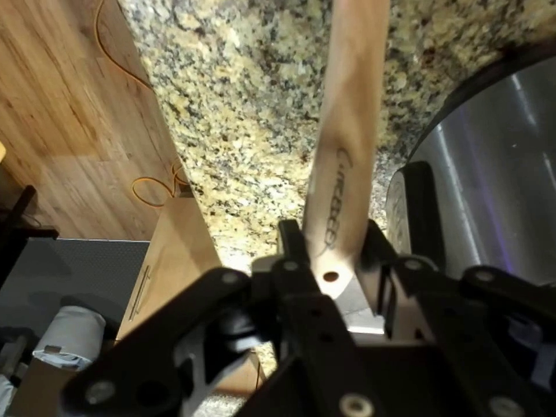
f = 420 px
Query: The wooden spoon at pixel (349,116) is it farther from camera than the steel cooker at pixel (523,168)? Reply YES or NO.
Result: NO
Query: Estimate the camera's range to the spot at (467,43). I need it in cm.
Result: Roughly 29.0 cm.
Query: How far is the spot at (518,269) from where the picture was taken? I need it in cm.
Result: Close to 19.8 cm.
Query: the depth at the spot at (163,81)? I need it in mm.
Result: That's 341 mm.
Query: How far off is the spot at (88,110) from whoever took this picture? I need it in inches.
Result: Around 60.6 in.
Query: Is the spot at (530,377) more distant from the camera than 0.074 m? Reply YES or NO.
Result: YES
